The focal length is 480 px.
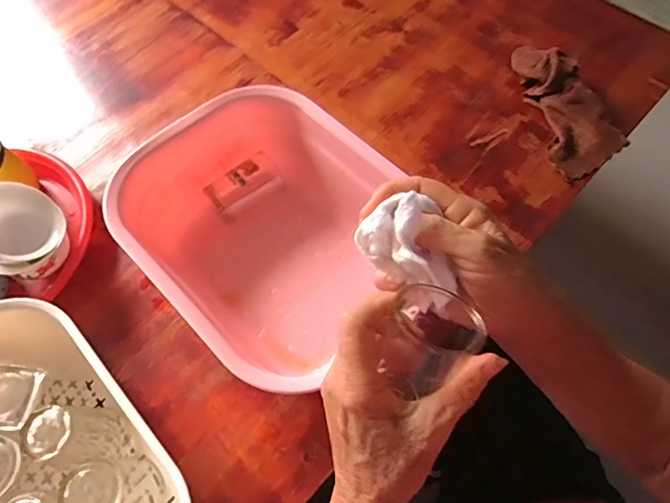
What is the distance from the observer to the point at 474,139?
62.3cm

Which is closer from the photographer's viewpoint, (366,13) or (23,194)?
(23,194)

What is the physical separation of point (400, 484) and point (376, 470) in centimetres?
1.6

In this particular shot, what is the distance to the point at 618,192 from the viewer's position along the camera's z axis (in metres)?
1.599

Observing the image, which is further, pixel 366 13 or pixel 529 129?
pixel 366 13

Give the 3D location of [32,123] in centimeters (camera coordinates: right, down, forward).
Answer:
(-39.9, -16.9, 63.4)

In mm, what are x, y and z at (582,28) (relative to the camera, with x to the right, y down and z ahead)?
(369, -332, 715)

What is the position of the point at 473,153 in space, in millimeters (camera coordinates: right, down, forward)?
(178, -125, 613)

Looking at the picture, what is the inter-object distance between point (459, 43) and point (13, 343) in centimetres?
66.9

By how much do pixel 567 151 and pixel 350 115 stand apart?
0.278 m

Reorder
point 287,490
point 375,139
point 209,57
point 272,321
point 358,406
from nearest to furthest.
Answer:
point 358,406
point 287,490
point 272,321
point 375,139
point 209,57

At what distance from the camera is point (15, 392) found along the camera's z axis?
0.401 metres

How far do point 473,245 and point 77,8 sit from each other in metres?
0.747

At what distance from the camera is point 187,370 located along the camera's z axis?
1.593 ft

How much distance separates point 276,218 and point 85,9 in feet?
1.583

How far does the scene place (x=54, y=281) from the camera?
532 millimetres

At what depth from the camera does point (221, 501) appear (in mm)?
434

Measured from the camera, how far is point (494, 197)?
58.2 cm

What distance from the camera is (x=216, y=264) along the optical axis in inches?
21.12

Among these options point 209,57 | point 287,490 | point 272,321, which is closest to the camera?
point 287,490

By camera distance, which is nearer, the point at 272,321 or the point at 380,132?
the point at 272,321

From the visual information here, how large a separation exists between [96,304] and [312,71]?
42.5 centimetres

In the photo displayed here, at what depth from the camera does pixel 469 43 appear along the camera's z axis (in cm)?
70.4
